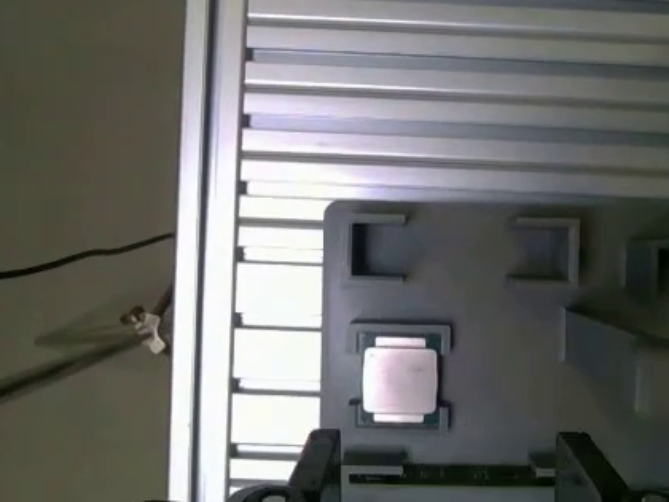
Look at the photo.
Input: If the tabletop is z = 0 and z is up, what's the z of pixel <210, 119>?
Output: 0 mm
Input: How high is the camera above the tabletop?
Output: 379 mm
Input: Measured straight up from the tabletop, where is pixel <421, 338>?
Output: 18 mm
